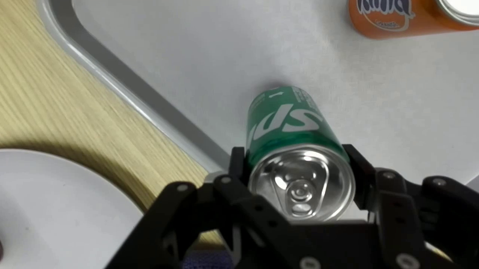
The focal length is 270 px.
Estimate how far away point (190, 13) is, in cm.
22.2
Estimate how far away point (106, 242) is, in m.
0.28
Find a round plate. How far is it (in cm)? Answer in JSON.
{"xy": [70, 217], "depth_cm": 27.8}
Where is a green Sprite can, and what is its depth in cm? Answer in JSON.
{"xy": [301, 176], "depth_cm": 13.9}
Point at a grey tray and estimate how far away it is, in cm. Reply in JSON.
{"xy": [187, 55], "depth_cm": 23.1}
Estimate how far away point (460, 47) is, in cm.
22.4
